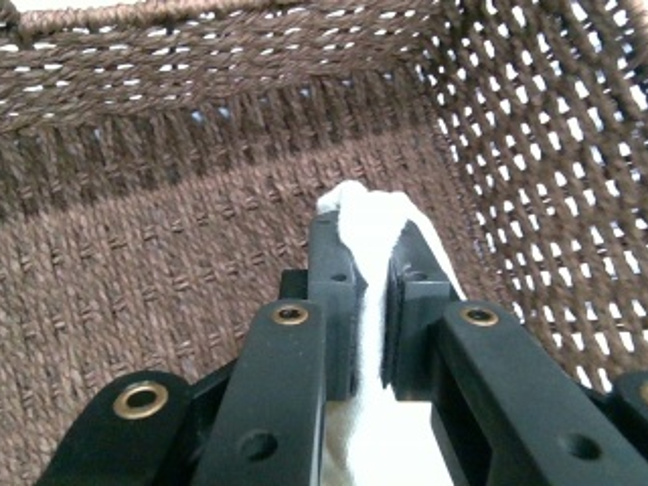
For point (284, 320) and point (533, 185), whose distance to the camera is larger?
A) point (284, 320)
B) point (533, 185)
B) point (533, 185)
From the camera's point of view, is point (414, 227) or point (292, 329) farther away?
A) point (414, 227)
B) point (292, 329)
A) point (414, 227)
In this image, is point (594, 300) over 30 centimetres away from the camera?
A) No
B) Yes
A) No
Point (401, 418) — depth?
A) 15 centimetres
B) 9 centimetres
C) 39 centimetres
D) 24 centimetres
B) 9 centimetres
